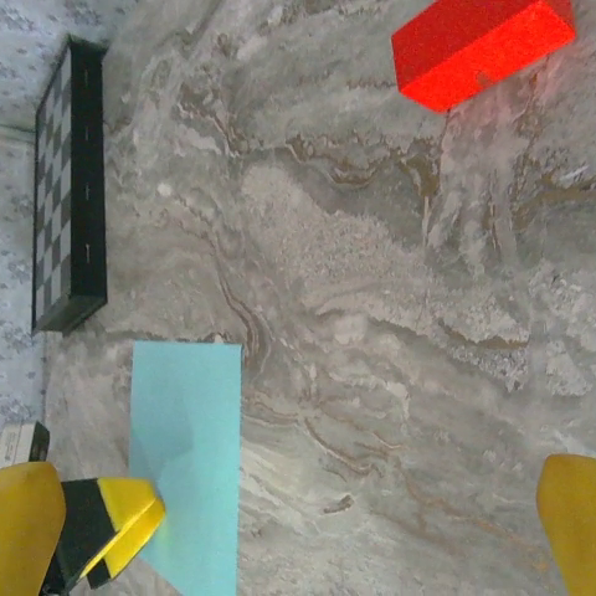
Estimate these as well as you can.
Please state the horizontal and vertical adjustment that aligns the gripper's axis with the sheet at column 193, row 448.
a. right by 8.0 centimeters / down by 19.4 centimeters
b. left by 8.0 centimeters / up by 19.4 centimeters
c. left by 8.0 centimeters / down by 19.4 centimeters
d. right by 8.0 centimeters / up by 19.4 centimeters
c. left by 8.0 centimeters / down by 19.4 centimeters

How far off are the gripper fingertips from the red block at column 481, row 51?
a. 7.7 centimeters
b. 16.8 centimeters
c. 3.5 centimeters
b. 16.8 centimeters

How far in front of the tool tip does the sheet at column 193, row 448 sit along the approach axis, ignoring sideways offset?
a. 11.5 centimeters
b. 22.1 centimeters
b. 22.1 centimeters

